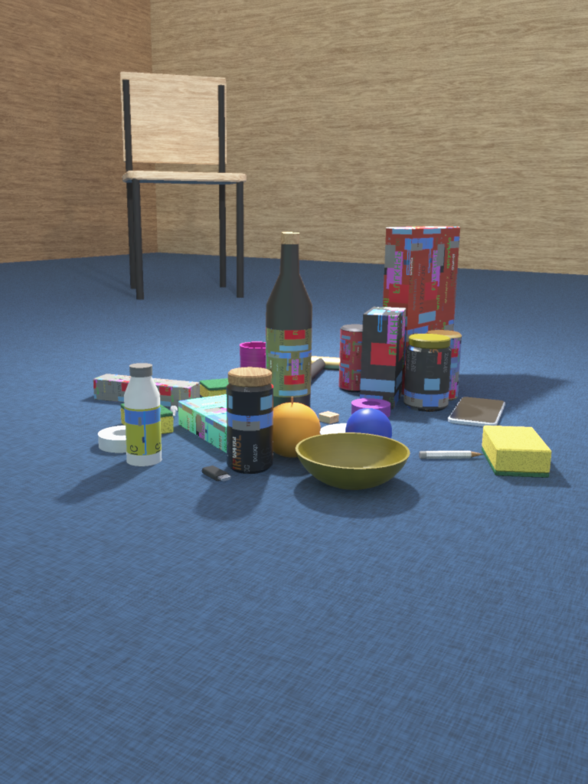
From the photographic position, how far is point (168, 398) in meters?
1.282

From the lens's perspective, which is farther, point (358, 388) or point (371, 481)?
point (358, 388)

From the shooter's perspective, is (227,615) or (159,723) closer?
(159,723)

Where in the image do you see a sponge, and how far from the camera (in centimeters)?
(516,452), 96.5 centimeters

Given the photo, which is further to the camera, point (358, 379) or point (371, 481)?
point (358, 379)

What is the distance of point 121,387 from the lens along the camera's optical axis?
51.44 inches

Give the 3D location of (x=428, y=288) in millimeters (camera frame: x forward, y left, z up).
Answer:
(1403, -255, 197)

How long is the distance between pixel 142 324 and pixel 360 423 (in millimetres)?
1302

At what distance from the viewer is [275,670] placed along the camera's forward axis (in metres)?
0.560

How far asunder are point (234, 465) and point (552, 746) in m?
0.560

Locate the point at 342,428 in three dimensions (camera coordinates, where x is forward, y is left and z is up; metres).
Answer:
(1.163, -0.077, -0.057)

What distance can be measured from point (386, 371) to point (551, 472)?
14.67 inches

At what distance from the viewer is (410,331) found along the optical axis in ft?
4.515

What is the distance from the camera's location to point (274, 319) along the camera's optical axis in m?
1.181

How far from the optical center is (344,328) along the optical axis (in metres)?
1.392

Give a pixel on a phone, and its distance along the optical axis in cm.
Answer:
(477, 412), 125.1 cm

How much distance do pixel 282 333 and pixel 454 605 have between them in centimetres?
61.8

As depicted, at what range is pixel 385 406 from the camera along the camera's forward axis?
1.235 m

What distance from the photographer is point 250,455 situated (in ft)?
3.142
